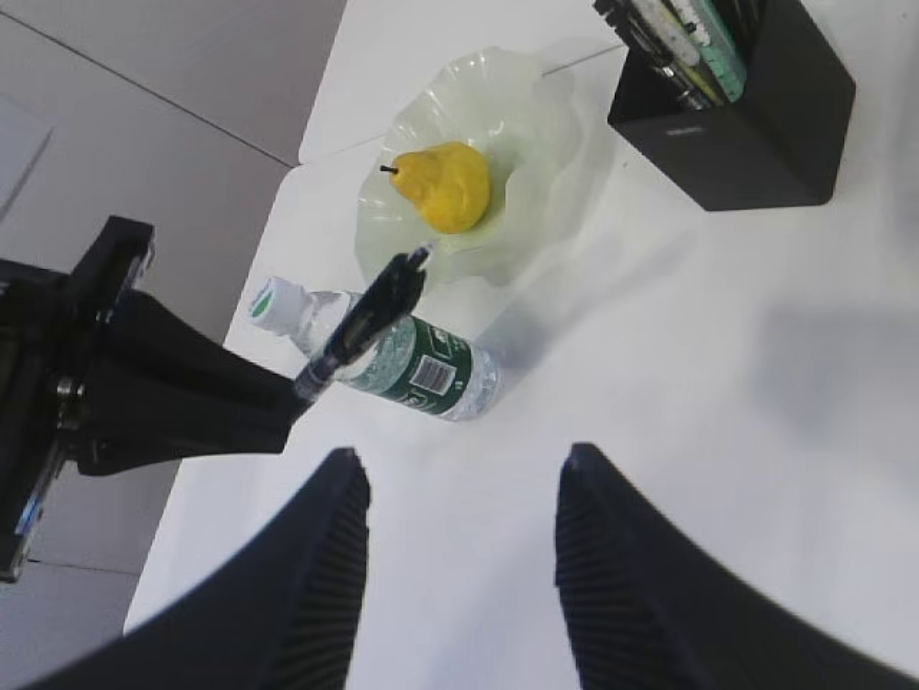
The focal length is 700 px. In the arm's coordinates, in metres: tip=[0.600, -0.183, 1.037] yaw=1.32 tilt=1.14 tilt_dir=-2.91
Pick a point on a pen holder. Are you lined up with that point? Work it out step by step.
Pen holder: pixel (767, 150)
Spot straight below the gripper: (900, 601)
Offset right in the picture ≈ 0.014 m, after correcting for the viewing angle (in raw pixels, the point is left of the landing spot)
Offset up in the picture ≈ 0.195 m
Picture right, in the arm's axes = (cos(yaw), sin(yaw)) = (cos(1.32), sin(1.32)) = (0.248, 0.969)
Picture up, in the arm's axes = (-sin(yaw), cos(yaw)) = (-0.969, 0.248)
Move = offset right × picture right + offset up × picture up = 0.014 × (0.248, 0.969) + 0.195 × (-0.969, 0.248) = (-0.185, 0.062) m
Target = tip + move = (0.600, -0.183) + (-0.185, 0.062) = (0.415, -0.121) m
Distance to move = √((-0.185)² + 0.062²) = 0.195 m
Lined up (within 0.02 m)? 0.195 ≥ 0.02, so no
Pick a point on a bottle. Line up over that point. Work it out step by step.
Bottle: pixel (422, 367)
Spot straight below the gripper: (900, 601)
Offset right in the picture ≈ -0.220 m
Offset up in the picture ≈ 0.159 m
Picture right, in the arm's axes = (cos(yaw), sin(yaw)) = (cos(1.32), sin(1.32)) = (0.248, 0.969)
Picture up, in the arm's axes = (-sin(yaw), cos(yaw)) = (-0.969, 0.248)
Move = offset right × picture right + offset up × picture up = -0.220 × (0.248, 0.969) + 0.159 × (-0.969, 0.248) = (-0.209, -0.174) m
Target = tip + move = (0.600, -0.183) + (-0.209, -0.174) = (0.391, -0.357) m
Distance to move = √((-0.209)² + (-0.174)²) = 0.272 m
Lined up before moving (within 0.02 m)? 0.272 ≥ 0.02, so no
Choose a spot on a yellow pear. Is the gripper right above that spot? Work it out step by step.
Yellow pear: pixel (445, 178)
Spot straight below the gripper: (900, 601)
Offset right in the picture ≈ -0.217 m
Offset up in the picture ≈ 0.326 m
Picture right, in the arm's axes = (cos(yaw), sin(yaw)) = (cos(1.32), sin(1.32)) = (0.248, 0.969)
Picture up, in the arm's axes = (-sin(yaw), cos(yaw)) = (-0.969, 0.248)
Move = offset right × picture right + offset up × picture up = -0.217 × (0.248, 0.969) + 0.326 × (-0.969, 0.248) = (-0.370, -0.129) m
Target = tip + move = (0.600, -0.183) + (-0.370, -0.129) = (0.230, -0.312) m
Distance to move = √((-0.370)² + (-0.129)²) = 0.392 m
Lined up (within 0.02 m)? 0.392 ≥ 0.02, so no
